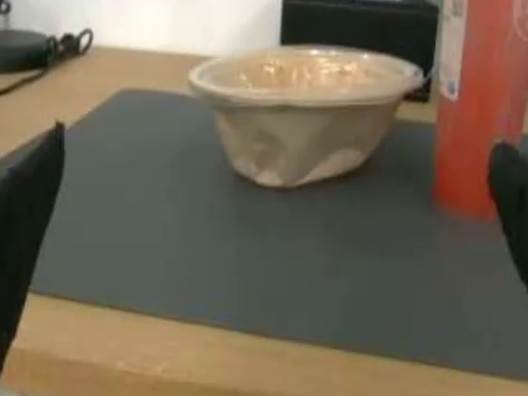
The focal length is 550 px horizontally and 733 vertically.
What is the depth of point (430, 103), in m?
0.714
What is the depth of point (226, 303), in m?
0.315
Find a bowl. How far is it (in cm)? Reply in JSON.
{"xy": [302, 111], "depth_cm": 40.5}
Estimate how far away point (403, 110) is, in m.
0.673
